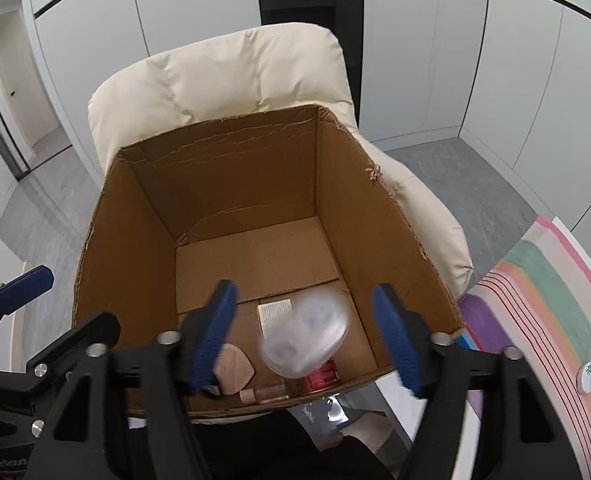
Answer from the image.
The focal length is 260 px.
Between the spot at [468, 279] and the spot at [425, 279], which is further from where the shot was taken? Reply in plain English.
Ranking the spot at [425, 279] and the spot at [468, 279] by depth, the farther comes out as the spot at [468, 279].
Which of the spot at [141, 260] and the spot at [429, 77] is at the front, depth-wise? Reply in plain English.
Checking the spot at [141, 260] against the spot at [429, 77], the one with less depth is the spot at [141, 260].
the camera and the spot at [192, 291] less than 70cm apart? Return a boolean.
True
